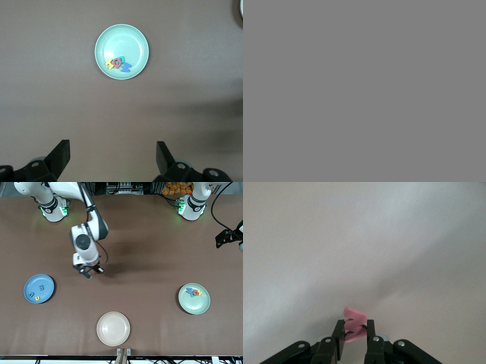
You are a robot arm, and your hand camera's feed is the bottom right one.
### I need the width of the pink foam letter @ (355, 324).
21 millimeters

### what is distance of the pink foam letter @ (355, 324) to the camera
148 millimeters

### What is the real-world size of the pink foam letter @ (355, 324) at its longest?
33 millimeters

